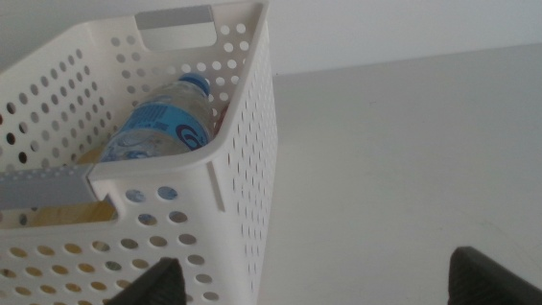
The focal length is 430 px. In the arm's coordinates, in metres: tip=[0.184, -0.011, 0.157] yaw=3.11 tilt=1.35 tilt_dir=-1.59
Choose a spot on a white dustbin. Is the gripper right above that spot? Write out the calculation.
White dustbin: at (235, 192)
Going straight down, the gripper lands: below the image
Error right in the image ~ -0.045 m
Error up in the image ~ 0.106 m
Image right, in the arm's axes = (cos(yaw), sin(yaw)) = (cos(3.11), sin(3.11)) = (-1.000, 0.032)
Image up, in the arm's axes = (-sin(yaw), cos(yaw)) = (-0.032, -1.000)
Move = error right * image right + error up * image up = -0.045 * (-1.000, 0.032) + 0.106 * (-0.032, -1.000) = (0.042, -0.107) m
New position = tip + move = (0.184, -0.011) + (0.042, -0.107) = (0.226, -0.118) m
Length of the move = sqrt(0.042**2 + (-0.107)**2) = 0.115 m
Lined up (within 0.02 m)? 0.115 >= 0.02, so no
